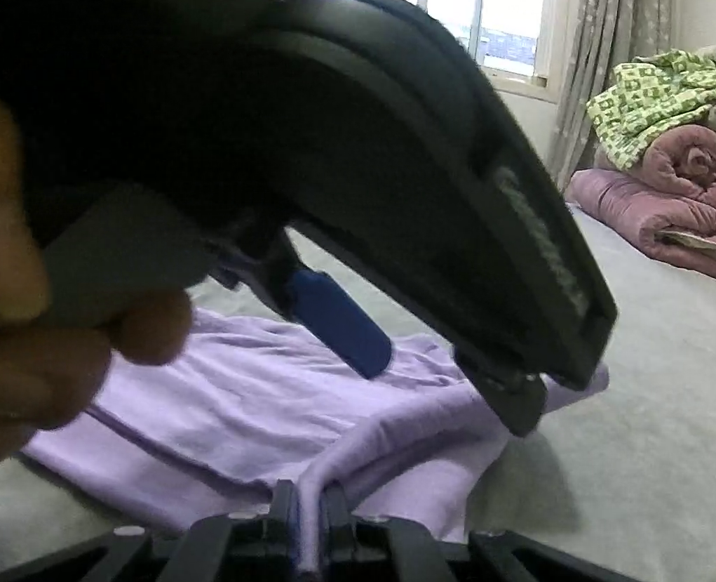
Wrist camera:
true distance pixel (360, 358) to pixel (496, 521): 8.1 cm
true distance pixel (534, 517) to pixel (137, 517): 14.6 cm
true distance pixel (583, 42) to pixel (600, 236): 170.8 cm
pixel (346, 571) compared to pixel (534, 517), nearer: pixel (346, 571)
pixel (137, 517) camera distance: 13.6 cm
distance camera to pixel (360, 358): 17.0 cm
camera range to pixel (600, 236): 94.3 cm
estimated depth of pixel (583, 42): 211.1 cm
